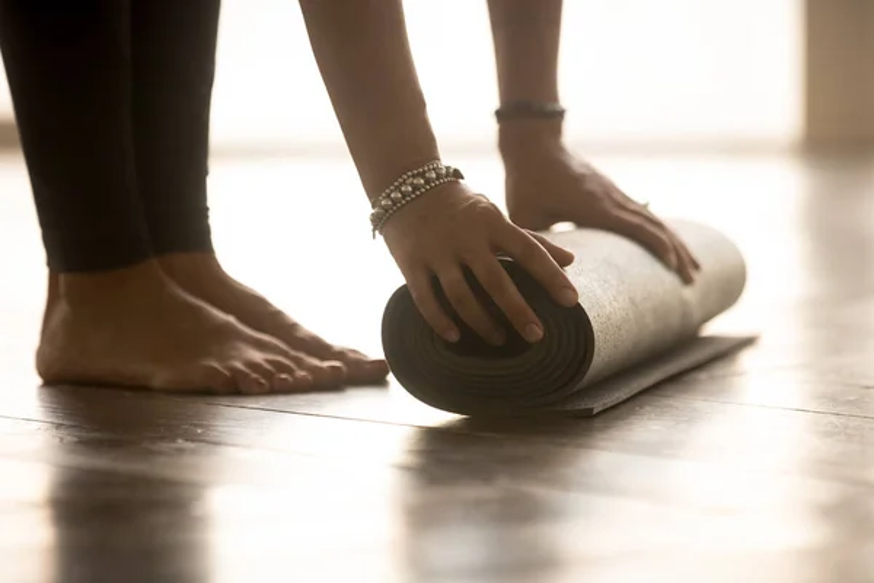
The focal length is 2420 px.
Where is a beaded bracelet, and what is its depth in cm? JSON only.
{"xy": [410, 191], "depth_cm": 169.5}
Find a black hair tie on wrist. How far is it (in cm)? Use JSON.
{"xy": [529, 111], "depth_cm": 197.9}
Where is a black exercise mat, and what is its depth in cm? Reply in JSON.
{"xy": [577, 338], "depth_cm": 168.4}
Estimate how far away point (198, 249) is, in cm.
198.3
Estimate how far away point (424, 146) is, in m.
1.713
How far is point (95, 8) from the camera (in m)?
1.860
